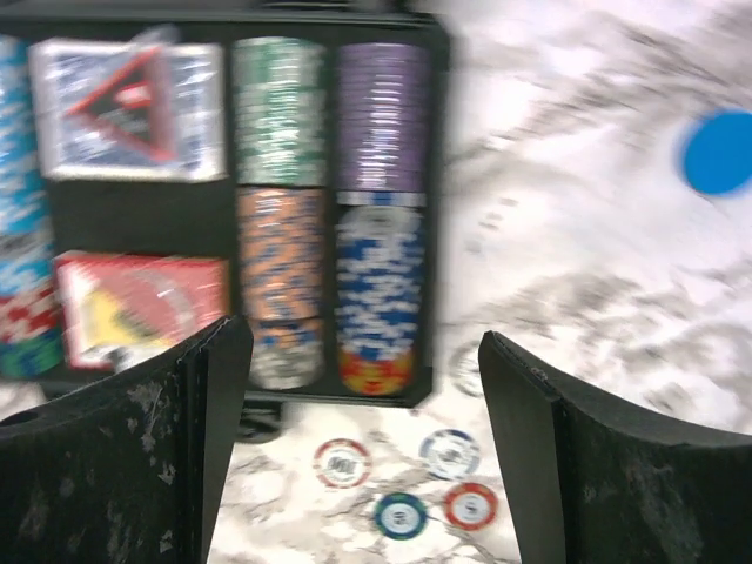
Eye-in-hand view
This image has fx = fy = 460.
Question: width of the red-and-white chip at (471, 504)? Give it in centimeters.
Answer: Around 3.9 cm across.

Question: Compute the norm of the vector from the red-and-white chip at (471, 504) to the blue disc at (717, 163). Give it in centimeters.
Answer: My estimate is 27.9 cm.

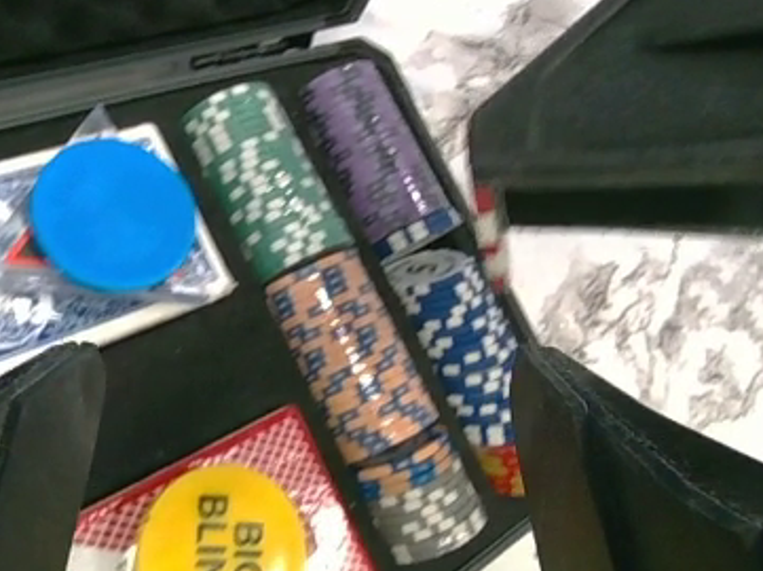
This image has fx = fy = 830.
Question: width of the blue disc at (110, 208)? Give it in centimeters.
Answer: Around 4.9 cm across.

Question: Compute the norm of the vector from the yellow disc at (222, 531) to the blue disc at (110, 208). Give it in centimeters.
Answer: My estimate is 10.0 cm.

